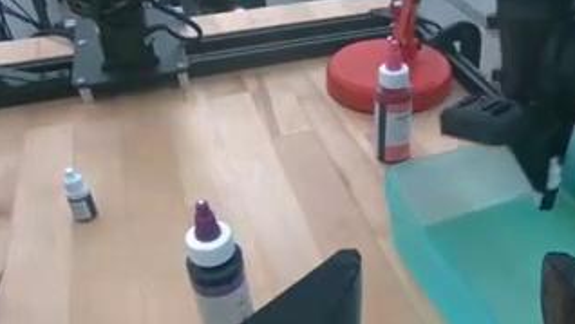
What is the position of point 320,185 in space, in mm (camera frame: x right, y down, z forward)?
(33, 22, 555)

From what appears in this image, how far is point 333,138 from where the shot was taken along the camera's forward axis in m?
0.617

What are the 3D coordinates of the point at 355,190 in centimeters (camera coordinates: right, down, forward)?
(6.4, 2.7, 54.2)

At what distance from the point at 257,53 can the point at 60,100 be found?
0.756ft

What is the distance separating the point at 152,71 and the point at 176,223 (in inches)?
10.06

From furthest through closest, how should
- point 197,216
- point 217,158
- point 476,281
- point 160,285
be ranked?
point 217,158 → point 160,285 → point 476,281 → point 197,216

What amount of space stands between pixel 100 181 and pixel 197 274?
25.7 centimetres

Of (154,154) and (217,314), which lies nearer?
(217,314)

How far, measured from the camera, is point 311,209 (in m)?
0.529

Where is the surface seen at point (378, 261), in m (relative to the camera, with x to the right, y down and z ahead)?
(0.074, 0.080, 0.467)

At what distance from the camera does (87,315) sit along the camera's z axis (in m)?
0.455

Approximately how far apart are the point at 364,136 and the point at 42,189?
12.10 inches

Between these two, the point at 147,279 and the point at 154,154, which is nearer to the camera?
the point at 147,279

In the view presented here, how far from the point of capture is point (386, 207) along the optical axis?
0.521 metres

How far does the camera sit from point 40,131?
0.678 meters

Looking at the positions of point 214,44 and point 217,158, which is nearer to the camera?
point 217,158

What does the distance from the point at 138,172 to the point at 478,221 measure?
32.4 centimetres

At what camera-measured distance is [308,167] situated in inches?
22.90

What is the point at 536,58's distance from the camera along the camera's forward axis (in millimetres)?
391

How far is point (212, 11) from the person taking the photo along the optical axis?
2.802 meters

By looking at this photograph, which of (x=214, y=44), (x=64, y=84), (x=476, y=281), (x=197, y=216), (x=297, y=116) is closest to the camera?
(x=197, y=216)

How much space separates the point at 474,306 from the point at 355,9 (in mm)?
604

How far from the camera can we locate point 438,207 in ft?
1.587
